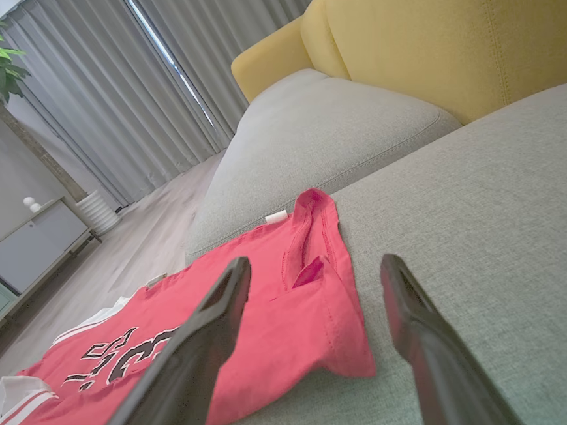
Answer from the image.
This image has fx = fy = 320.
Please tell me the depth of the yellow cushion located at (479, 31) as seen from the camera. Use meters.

0.4 m

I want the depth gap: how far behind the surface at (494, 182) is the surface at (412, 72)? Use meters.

0.4 m

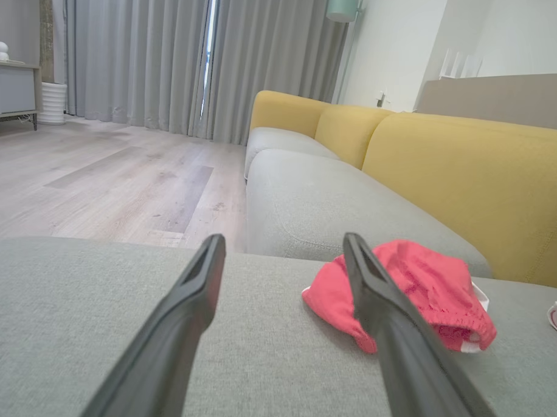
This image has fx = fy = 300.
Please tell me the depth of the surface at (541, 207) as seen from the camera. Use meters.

0.7 m

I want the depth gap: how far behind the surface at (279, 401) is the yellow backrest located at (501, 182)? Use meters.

0.6 m

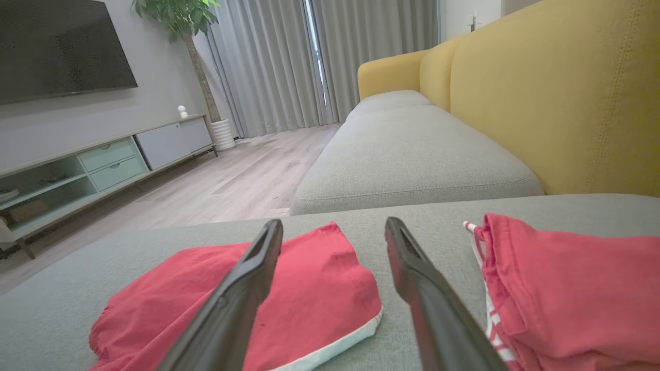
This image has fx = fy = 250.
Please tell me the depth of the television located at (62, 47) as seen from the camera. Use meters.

1.7 m

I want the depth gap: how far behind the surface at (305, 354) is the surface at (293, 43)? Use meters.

3.0 m

